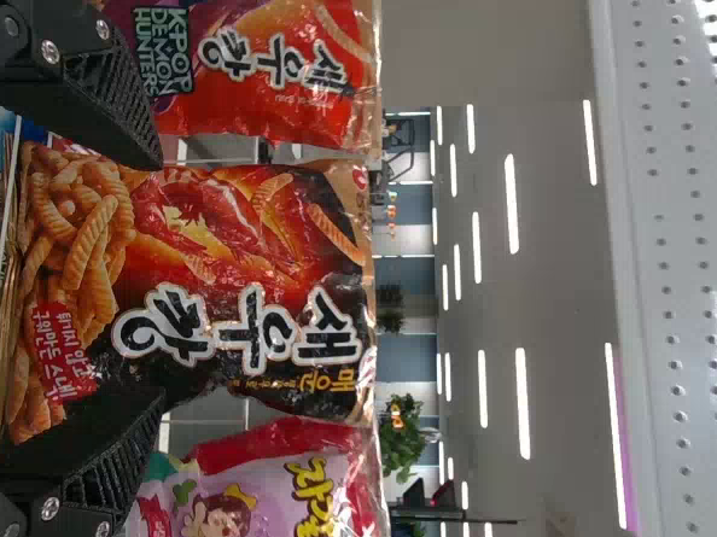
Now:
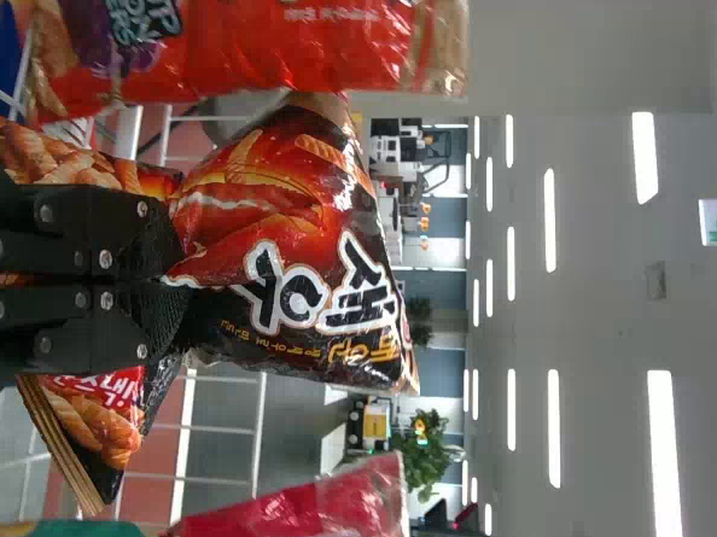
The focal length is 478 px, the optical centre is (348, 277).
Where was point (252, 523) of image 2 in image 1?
[252, 445]
